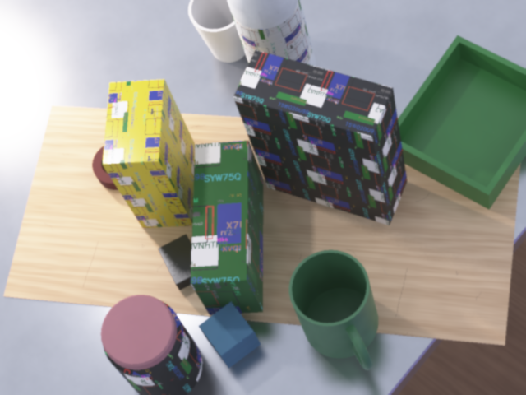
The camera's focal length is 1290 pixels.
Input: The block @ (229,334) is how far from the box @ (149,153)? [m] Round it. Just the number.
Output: 0.2
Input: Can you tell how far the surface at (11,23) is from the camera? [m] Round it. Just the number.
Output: 1.6
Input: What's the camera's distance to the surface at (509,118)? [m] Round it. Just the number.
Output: 1.4
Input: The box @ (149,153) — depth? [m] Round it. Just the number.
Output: 1.3
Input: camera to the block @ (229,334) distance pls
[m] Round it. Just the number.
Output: 1.4
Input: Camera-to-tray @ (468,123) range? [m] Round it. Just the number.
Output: 1.5
